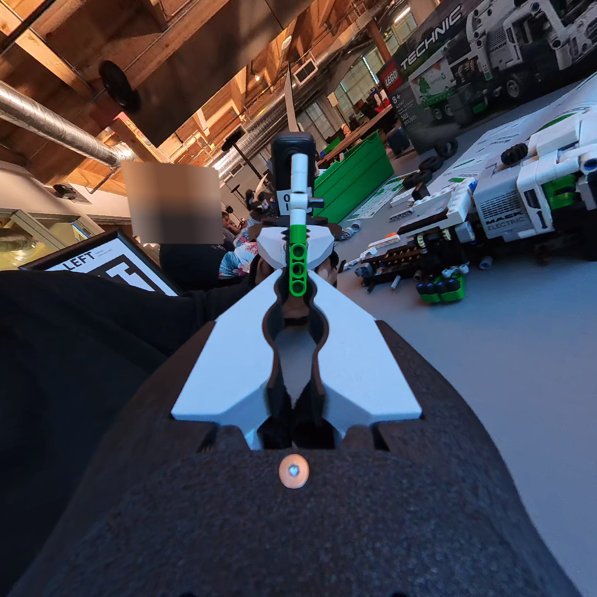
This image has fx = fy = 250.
Input: The part-built white truck model @ column 516, row 200 and the black pin @ column 315, row 203: distance?
Output: about 13.0 cm
Input: What depth would a depth sensor at the camera report for the green beam @ column 298, row 268?
Output: about 12.4 cm
Input: which one closer to camera, the black pin @ column 315, row 203 or the grey table @ column 484, row 355?
Output: the black pin
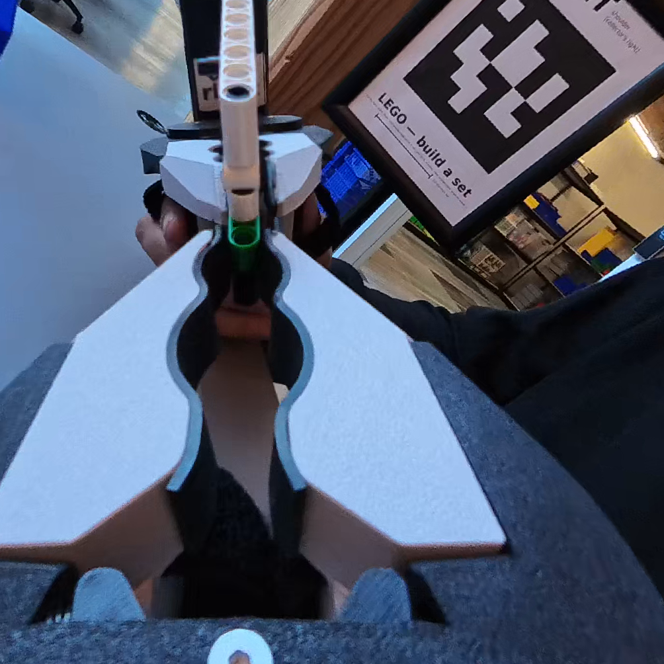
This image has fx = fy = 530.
Input: The long white holed beam @ column 237, row 80 and the blocky square marker @ column 514, row 66: distance?
Output: about 59.1 cm
Input: What depth would a depth sensor at the camera report for the blocky square marker @ column 514, row 66?
Output: about 59.6 cm
Input: which one closer to camera, pixel column 372, row 545 or the long white holed beam @ column 237, row 80?
Output: pixel column 372, row 545
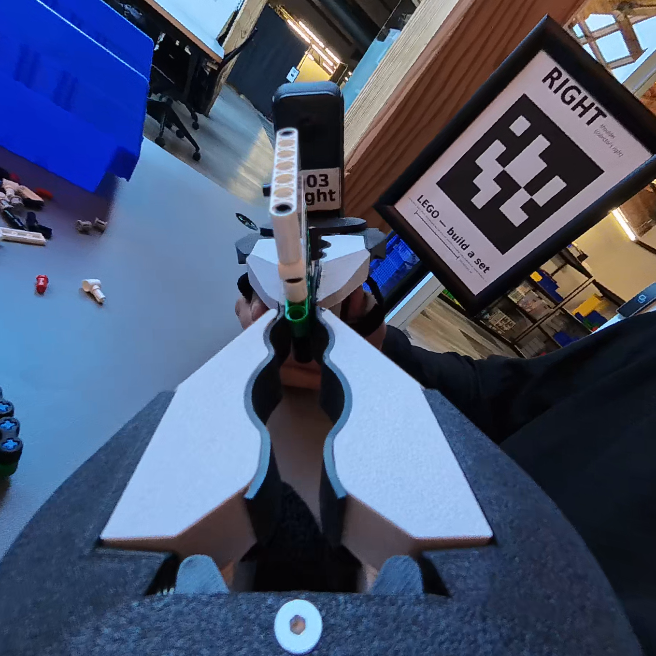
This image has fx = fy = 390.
Input: Pixel column 557, row 364 and the white beam @ column 284, row 193: distance?
Output: about 38.7 cm
Input: What depth would a depth sensor at the camera report for the white beam @ column 284, row 193?
Output: about 11.2 cm
Input: which one closer to camera, pixel column 557, row 364 or pixel column 509, row 524?
Output: pixel column 509, row 524
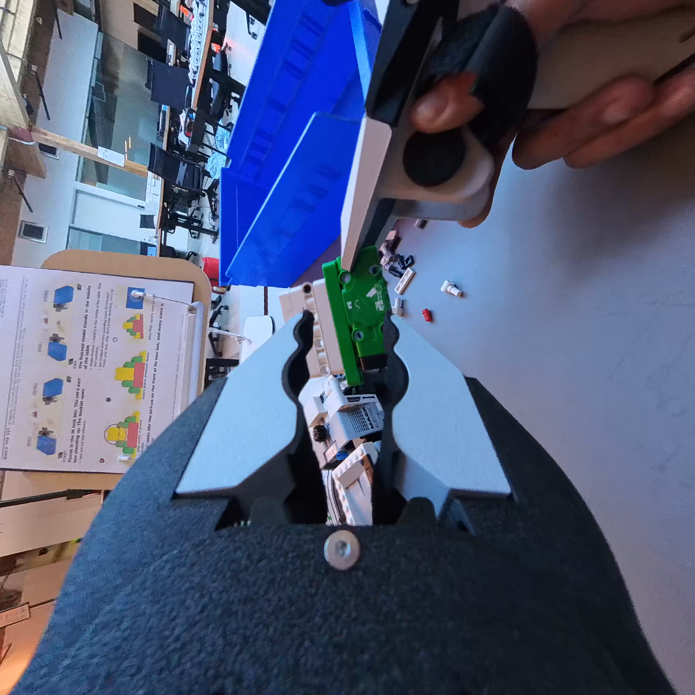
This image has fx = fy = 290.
Input: The printed sheet @ column 94, row 368 and the lego truck model @ column 357, row 417: distance?
Output: about 42.0 cm
Input: What depth would a depth sensor at the camera report for pixel column 369, row 17?
Output: about 26.6 cm
Input: which one closer to camera, pixel column 648, row 50 or the lego truck model @ column 357, row 417?
Output: pixel column 648, row 50
